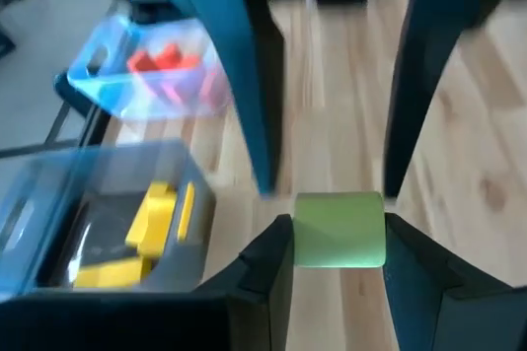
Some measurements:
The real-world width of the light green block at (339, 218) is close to 27 millimetres.
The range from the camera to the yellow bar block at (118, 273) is 312 millimetres.
